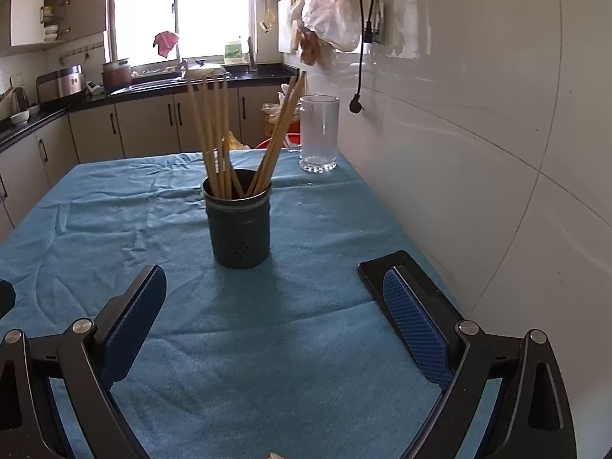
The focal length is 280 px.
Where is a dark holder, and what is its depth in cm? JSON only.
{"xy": [237, 223], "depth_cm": 30.2}
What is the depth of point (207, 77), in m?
1.56
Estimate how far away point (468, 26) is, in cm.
31.1
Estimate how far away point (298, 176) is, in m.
0.55
